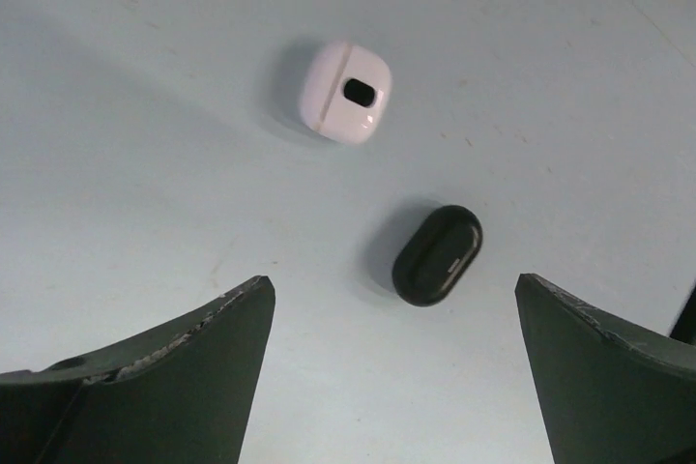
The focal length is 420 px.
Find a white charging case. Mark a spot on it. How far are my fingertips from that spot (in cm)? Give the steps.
Where the fingertips would meet: pixel (395, 285), depth ≈ 14.9 cm
White charging case: pixel (347, 86), depth ≈ 22.5 cm
Forward = object depth - fingertip depth = 22.5 - 14.9 = 7.6 cm
Right of the fingertips ≈ -2.7 cm
Down from the fingertips ≈ -9.8 cm
Straight-line distance = √(forward² + right² + down²) = √(7.6² + (-2.7)² + (-9.8)²) = 12.7 cm
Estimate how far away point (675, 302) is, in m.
0.321
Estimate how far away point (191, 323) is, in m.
0.101
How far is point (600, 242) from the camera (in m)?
0.300
